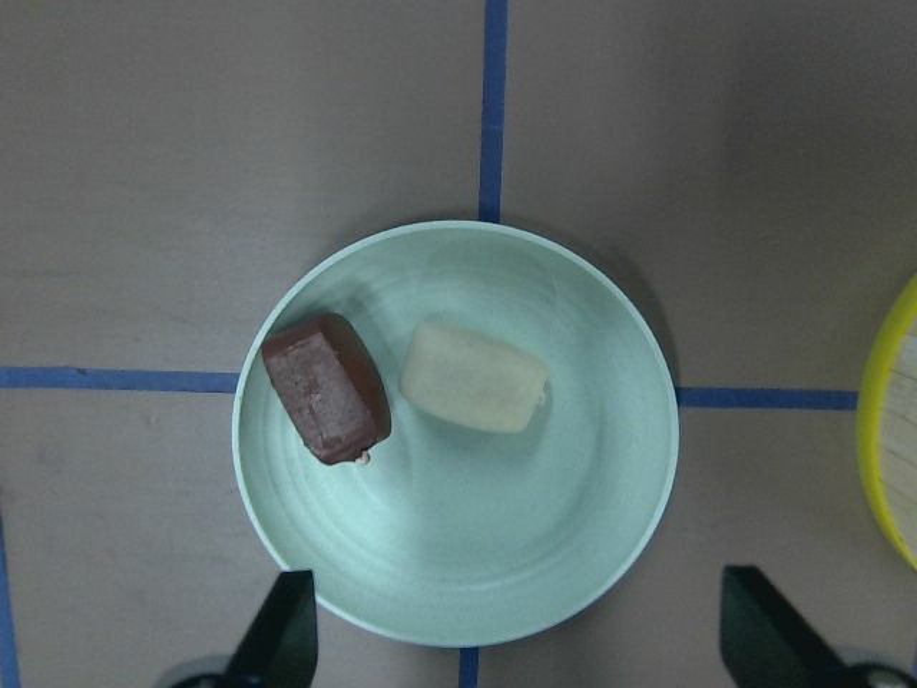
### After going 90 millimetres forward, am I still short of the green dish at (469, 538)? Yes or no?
yes

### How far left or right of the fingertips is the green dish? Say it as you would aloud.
left nine millimetres

